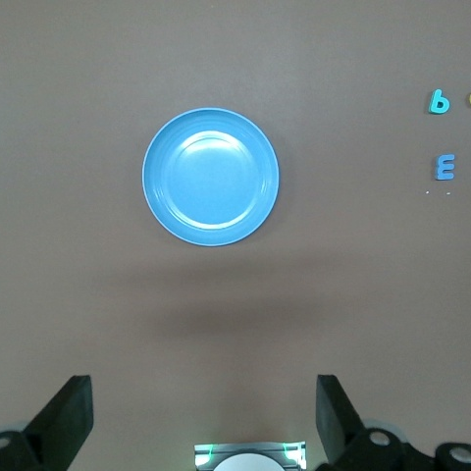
the blue plate seen at (210, 177) ahead of fingertips along the tool axis - 41.4 cm
TCP vertical move in camera frame for the blue plate seen at (210, 177) - up
